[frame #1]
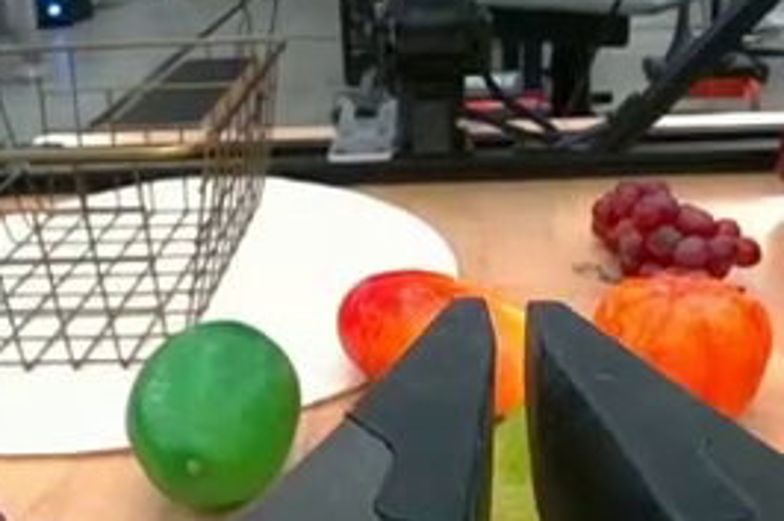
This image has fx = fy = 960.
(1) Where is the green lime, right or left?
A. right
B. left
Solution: B
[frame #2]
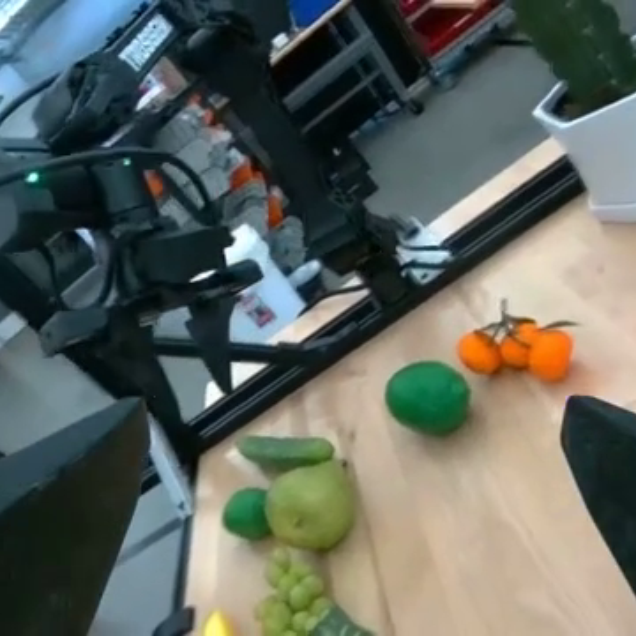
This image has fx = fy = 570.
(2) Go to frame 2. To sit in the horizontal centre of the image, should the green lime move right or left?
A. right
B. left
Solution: B
